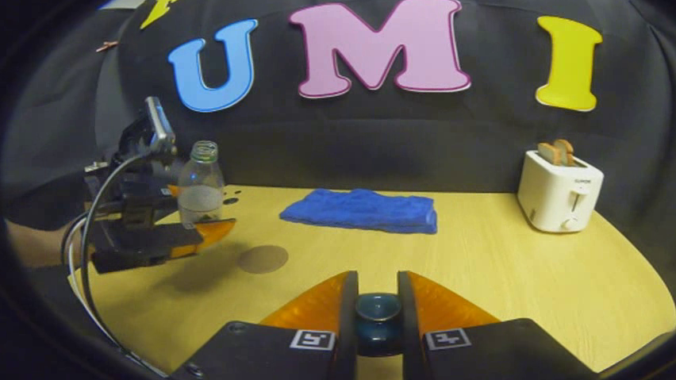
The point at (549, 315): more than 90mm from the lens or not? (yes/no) yes
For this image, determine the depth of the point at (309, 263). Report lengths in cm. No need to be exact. 45cm
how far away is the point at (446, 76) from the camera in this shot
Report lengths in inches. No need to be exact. 18in
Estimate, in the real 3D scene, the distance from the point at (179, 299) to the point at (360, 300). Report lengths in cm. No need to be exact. 45cm
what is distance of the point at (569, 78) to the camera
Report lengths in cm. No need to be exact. 33cm
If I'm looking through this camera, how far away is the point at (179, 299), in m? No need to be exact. 0.37m
